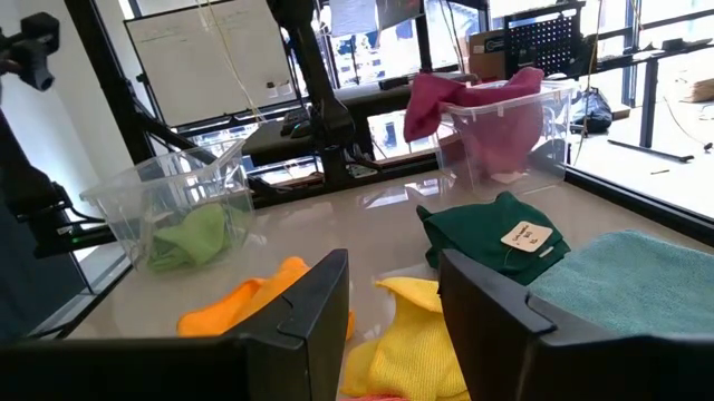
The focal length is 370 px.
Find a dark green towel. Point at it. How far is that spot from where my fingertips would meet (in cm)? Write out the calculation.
Where the fingertips would meet: at (399, 264), depth ≈ 10.9 cm
Dark green towel: at (466, 228), depth ≈ 39.1 cm
Forward = object depth - fingertip depth = 39.1 - 10.9 = 28.2 cm
Right of the fingertips ≈ 10.0 cm
Down from the fingertips ≈ 1.0 cm
Straight-line distance = √(forward² + right² + down²) = √(28.2² + 10.0² + 1.0²) = 29.9 cm
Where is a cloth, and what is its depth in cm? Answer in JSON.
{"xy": [633, 283], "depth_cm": 29.9}
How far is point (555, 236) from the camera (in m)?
0.362
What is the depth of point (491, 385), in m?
0.073
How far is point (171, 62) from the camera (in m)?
3.226
